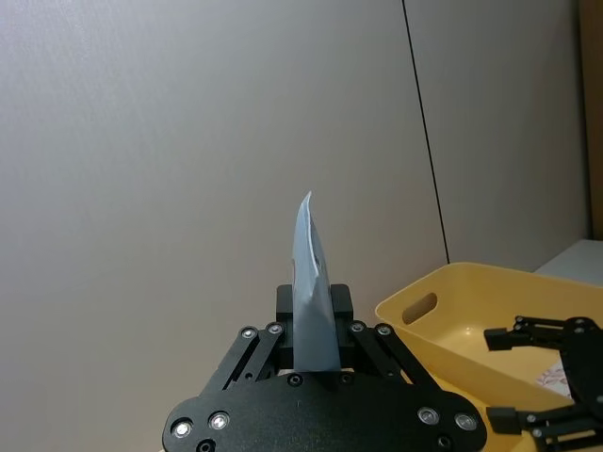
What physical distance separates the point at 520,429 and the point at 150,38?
0.460 m

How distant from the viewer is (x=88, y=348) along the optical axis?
0.376 m

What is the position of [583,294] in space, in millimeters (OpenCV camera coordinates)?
(358, 84, 464)

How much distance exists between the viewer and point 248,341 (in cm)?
14.8

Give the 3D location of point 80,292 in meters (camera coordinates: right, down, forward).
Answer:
(-0.220, 0.065, 0.367)

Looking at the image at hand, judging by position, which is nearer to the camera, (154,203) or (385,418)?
(385,418)

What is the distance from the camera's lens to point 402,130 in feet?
1.800

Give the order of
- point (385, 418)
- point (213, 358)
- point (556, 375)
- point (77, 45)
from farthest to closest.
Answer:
point (556, 375), point (213, 358), point (77, 45), point (385, 418)

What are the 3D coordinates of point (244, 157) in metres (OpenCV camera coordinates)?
(-0.066, -0.082, 0.436)

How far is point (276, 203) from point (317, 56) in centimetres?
19.5

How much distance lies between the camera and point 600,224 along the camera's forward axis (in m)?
0.835

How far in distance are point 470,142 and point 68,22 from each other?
0.578 metres

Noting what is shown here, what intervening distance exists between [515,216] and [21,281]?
76.7 cm

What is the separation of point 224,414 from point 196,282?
0.327 m

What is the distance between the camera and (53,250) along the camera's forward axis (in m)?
0.352

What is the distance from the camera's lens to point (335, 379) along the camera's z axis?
0.121 metres

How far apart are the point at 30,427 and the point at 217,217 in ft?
0.905

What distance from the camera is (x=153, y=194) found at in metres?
0.391

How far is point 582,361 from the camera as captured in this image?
0.810ft

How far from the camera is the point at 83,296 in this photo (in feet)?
1.211

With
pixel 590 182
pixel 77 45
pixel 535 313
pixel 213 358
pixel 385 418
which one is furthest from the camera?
pixel 590 182

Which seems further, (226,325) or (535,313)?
(535,313)

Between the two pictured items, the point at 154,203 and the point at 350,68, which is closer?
the point at 154,203
